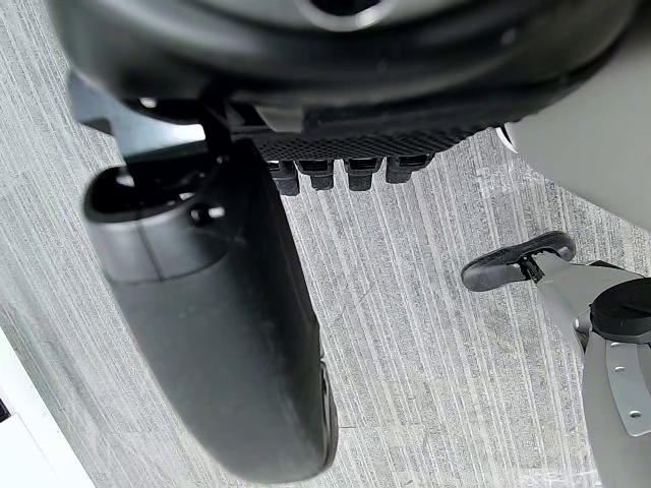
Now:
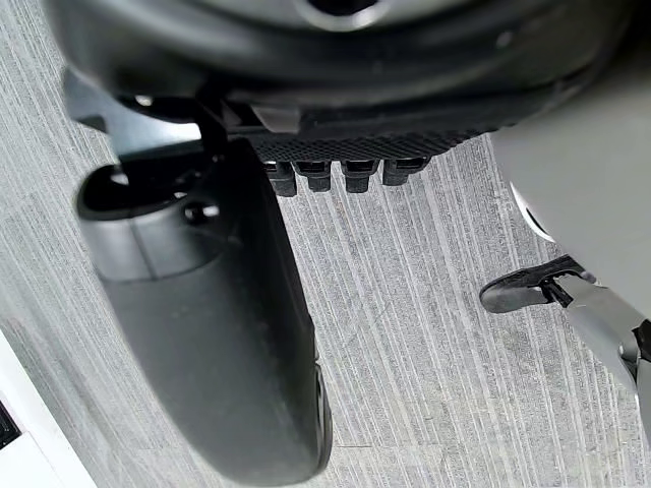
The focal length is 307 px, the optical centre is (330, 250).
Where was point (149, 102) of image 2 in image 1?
on the gripper
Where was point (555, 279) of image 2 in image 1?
[533, 256]
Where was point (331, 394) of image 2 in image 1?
hidden
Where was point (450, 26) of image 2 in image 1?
on the gripper
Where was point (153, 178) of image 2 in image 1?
on the gripper
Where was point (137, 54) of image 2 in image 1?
on the gripper
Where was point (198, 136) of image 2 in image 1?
on the gripper
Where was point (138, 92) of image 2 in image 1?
on the gripper
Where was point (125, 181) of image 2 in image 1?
on the gripper
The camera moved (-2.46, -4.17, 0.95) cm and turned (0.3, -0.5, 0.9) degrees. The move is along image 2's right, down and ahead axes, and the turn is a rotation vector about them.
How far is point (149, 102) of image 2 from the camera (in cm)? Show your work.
Match in image 1: it moves with the camera, so can't triangulate
Depth ≈ 4.8 cm
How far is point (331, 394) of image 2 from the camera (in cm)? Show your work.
Match in image 1: hidden, so can't triangulate
Depth ≈ 78.6 cm
